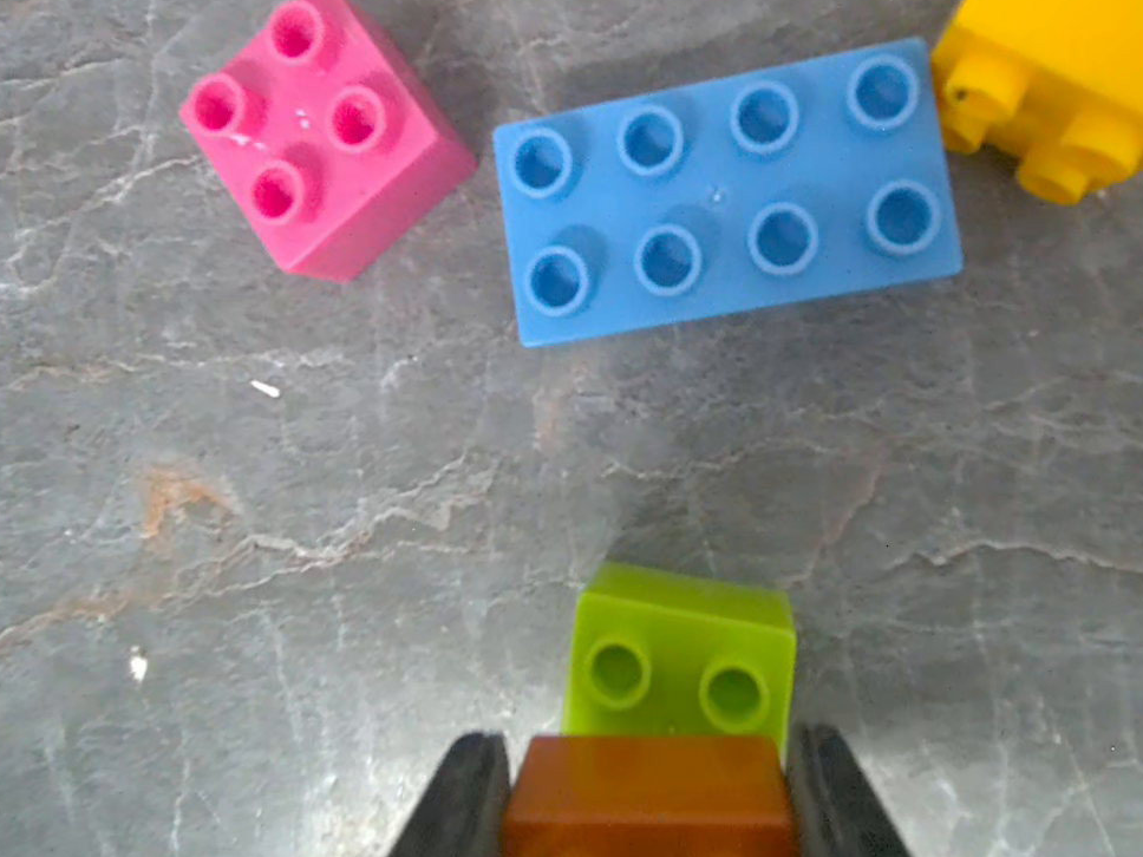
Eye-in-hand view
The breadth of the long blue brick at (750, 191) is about 31 mm.
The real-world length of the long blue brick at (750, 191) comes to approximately 64 mm.
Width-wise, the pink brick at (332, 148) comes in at 32 mm.
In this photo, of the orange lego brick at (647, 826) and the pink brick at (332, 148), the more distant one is the pink brick.
